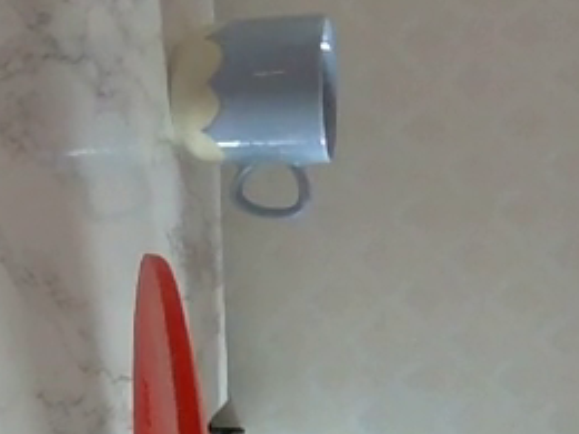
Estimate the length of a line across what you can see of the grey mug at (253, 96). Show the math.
Actual span ≈ 12.7 cm
Edges: (253, 18), (253, 212)
Span in the image = 212 - 18 = 194 px
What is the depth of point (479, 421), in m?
0.705
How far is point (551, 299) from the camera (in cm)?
67.4
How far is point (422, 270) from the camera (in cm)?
69.5
